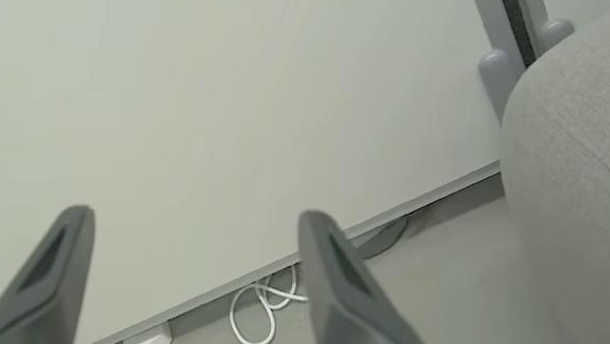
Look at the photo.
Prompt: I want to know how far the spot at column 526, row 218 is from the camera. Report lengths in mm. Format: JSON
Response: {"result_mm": 472}

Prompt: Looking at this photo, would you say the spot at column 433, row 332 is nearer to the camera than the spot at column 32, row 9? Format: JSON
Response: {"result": false}

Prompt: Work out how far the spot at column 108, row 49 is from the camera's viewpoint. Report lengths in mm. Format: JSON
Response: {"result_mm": 666}

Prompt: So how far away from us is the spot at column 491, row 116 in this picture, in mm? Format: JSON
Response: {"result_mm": 789}

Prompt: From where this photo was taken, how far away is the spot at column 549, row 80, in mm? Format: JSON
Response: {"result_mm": 447}

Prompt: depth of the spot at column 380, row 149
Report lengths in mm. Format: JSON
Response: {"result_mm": 790}

